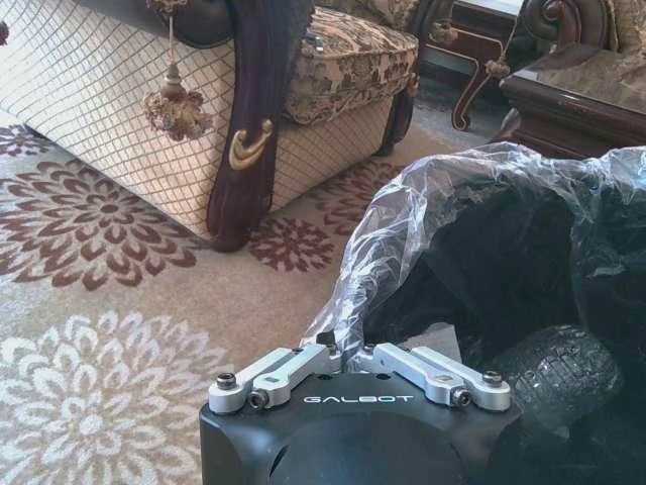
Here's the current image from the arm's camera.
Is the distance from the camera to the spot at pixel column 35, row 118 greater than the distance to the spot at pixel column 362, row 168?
no
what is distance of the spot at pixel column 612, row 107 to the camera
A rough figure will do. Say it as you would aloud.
fifty-three centimetres
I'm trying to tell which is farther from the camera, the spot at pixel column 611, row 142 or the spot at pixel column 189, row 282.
the spot at pixel column 189, row 282
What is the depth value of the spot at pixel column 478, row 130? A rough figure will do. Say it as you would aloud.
one hundred ninety-five centimetres
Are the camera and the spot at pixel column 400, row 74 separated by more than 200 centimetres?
no
